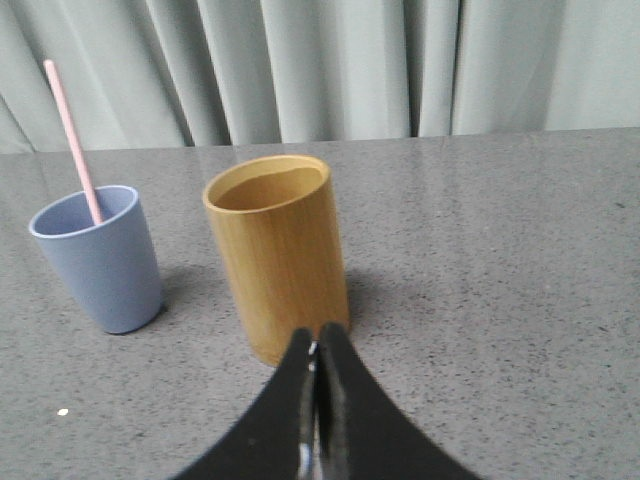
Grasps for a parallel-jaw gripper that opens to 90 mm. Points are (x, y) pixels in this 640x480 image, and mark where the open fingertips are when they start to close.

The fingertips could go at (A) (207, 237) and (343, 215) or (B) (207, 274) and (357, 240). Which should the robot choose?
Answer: A

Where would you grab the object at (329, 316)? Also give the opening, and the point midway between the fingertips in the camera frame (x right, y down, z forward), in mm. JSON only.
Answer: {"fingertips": [[208, 235], [341, 206]], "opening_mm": 90, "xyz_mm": [-27, -5, 326]}

